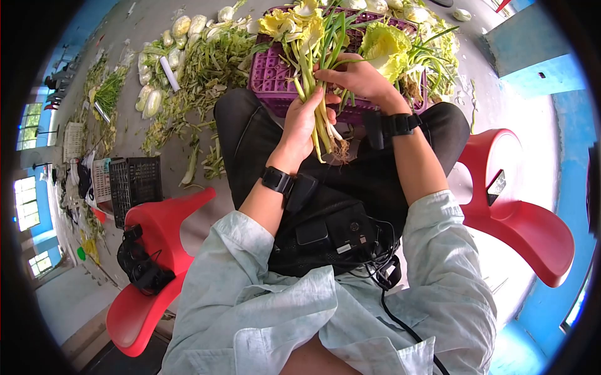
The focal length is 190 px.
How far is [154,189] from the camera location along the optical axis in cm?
94.5

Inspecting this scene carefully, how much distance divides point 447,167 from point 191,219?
1.105m

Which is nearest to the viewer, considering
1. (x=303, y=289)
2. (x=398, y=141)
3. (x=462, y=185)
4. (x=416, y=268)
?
(x=303, y=289)

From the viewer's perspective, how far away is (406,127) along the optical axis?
272 mm

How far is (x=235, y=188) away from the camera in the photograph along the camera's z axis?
410 mm

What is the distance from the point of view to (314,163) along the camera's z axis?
15.48 inches

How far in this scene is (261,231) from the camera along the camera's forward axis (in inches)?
12.78

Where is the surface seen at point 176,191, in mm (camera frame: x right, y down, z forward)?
(-848, -1, 1035)

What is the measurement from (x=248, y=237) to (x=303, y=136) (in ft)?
0.641

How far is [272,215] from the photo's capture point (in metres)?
0.342

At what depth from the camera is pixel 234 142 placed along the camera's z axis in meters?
0.404

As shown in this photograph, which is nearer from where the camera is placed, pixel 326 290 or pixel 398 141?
pixel 326 290

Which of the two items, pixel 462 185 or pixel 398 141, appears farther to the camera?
pixel 462 185

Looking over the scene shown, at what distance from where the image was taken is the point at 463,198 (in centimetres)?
92.1

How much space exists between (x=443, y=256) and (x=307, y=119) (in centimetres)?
30.4

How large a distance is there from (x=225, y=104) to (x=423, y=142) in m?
0.438

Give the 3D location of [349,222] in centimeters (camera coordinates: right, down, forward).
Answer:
(7.4, 5.7, 33.7)

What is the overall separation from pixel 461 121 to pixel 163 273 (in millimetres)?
1068

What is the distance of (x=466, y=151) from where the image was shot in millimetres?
537

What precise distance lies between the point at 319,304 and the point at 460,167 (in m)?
1.135

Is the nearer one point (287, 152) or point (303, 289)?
point (303, 289)

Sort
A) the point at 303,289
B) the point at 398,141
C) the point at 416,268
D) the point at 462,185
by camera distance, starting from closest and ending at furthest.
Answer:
the point at 303,289 < the point at 416,268 < the point at 398,141 < the point at 462,185

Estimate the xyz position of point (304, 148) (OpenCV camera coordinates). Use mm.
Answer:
(-7, -77, 342)
